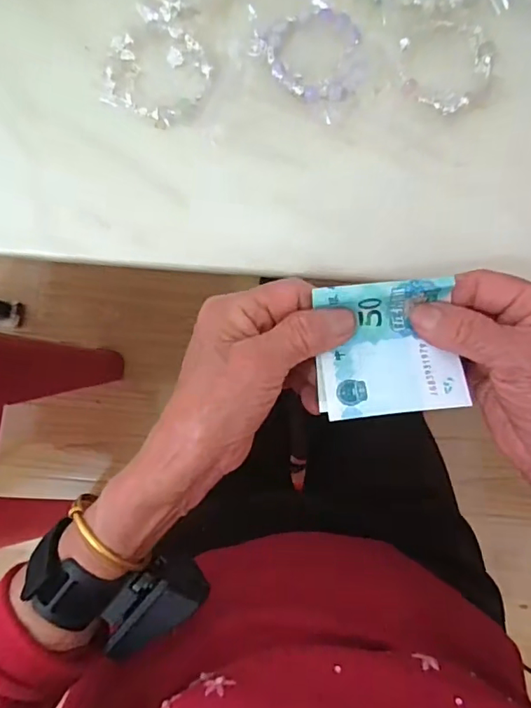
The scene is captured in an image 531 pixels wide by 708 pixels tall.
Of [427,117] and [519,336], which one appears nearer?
[519,336]

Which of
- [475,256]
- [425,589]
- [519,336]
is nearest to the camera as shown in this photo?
[519,336]

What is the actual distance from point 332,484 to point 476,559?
0.490 feet

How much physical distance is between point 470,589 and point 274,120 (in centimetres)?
41.6

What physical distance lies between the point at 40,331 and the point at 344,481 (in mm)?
856

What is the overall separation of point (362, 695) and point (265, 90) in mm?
339

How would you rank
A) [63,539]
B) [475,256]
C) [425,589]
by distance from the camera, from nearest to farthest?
[63,539] < [475,256] < [425,589]

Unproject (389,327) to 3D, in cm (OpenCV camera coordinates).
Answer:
(6.5, -1.4, 26.9)

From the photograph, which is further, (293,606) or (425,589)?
(425,589)

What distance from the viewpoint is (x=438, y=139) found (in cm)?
31.6

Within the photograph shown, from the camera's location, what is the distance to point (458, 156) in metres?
0.316

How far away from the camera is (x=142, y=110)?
316 millimetres

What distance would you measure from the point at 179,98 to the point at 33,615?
0.305 m

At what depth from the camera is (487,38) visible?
322mm

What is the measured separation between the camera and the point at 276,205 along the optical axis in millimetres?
317

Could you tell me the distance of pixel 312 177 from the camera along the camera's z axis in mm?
317

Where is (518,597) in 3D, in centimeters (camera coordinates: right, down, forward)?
(50.6, 48.8, 103.1)

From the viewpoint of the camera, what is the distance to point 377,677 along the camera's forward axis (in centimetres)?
26.3

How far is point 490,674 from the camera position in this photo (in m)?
0.295

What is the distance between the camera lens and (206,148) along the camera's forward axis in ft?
1.035

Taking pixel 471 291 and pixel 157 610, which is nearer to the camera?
pixel 471 291

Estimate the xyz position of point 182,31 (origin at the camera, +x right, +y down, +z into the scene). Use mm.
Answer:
(-52, -202, 324)

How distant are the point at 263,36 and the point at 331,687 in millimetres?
369
